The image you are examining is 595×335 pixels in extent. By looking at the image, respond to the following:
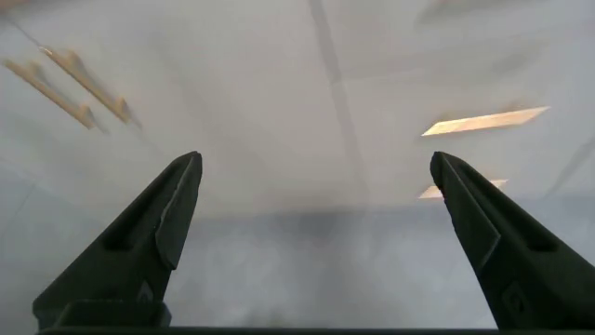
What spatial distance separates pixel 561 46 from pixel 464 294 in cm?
56.5

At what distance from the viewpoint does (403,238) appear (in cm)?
81.5

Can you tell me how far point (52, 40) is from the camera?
1.345ft

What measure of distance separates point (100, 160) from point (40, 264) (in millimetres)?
381

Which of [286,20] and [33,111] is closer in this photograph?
[286,20]

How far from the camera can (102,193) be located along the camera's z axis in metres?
0.799

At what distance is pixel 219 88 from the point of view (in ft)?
1.470

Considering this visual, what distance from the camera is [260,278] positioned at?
89.0 cm

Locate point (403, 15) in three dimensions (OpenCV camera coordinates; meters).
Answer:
(0.124, -0.173, 0.338)

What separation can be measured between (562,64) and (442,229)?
0.518 meters

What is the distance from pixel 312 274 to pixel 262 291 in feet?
0.505

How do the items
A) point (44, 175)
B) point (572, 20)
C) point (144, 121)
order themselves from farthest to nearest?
point (44, 175) > point (144, 121) > point (572, 20)

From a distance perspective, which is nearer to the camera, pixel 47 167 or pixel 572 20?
pixel 572 20

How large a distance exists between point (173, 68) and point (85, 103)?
0.206 m

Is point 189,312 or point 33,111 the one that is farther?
point 189,312

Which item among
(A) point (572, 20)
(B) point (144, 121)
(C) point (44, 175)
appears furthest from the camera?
(C) point (44, 175)

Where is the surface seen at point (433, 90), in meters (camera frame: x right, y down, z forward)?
(0.195, -0.108, 0.420)

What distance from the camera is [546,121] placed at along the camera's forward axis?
44.5 centimetres

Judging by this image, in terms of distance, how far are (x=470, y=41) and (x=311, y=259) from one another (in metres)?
0.678

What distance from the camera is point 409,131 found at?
48.8cm

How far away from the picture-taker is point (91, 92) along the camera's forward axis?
1.549ft

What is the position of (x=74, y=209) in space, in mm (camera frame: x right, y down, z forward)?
(-635, 120, 875)

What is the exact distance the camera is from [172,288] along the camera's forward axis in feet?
3.189
